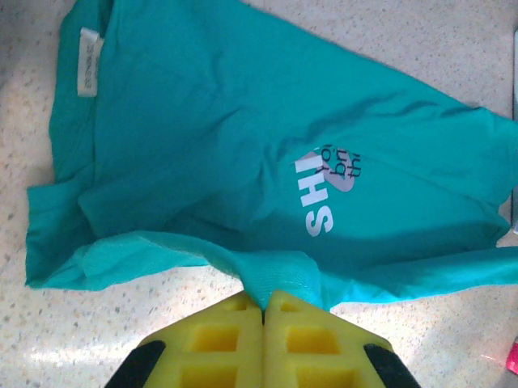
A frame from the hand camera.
What's the span of the white label near <91, 42> along its longest direction?
A: 81 millimeters B: 46 millimeters C: 26 millimeters
B

Find the distance between the white label near <91, 42> and the camera.
A: 98 millimeters B: 215 millimeters C: 473 millimeters
B

